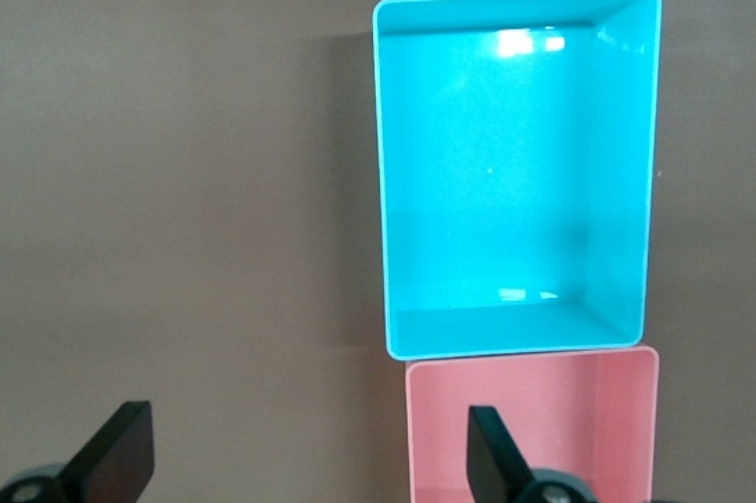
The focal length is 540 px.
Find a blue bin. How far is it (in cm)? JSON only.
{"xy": [518, 94], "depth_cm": 55.1}
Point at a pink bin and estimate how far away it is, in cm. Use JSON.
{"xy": [576, 410], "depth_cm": 61.2}
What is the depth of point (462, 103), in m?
0.552
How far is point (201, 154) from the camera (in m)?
0.559
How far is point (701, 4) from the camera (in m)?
0.539
